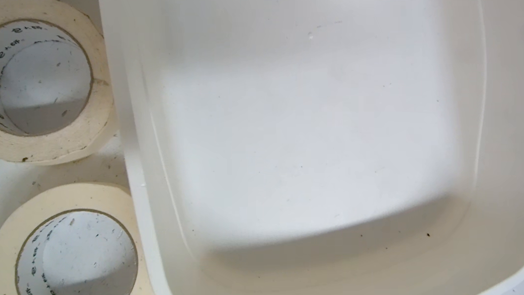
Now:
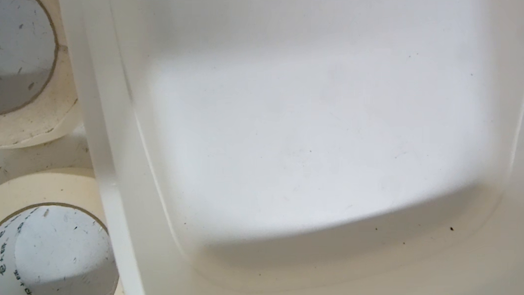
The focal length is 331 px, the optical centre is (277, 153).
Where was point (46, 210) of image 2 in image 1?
[73, 219]
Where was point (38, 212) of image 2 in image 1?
[66, 220]
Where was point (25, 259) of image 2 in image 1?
[51, 264]
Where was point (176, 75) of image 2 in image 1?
[186, 103]
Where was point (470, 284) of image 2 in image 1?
[443, 278]
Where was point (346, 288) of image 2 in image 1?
[335, 287]
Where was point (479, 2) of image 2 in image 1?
[440, 41]
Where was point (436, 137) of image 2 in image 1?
[410, 154]
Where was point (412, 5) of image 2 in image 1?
[383, 44]
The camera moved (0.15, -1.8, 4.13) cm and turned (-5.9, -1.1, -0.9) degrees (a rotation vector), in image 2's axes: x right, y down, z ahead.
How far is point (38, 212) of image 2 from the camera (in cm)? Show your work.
Match in image 1: (66, 220)
Lens distortion: small
Without the rotation = (66, 220) rotated by (5.9, 1.1, 0.9) degrees = (77, 181)
Disparity in x = 77 - 38 = 39 px
Pixels from centre = 77 - 277 = -200 px
Depth = (focal length * move right - pixels from centre * move ahead) / disparity = (331 * 0.15 - (-200) * 4.13) / 39 = (49.65 - (-826)) / 39 = 875.65 / 39 = 22.5 cm
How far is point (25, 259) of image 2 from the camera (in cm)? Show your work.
Match in image 1: (51, 264)
Lens distortion: small, but non-square pixels can throw off triangulation
Depth ≈ 23.5 cm
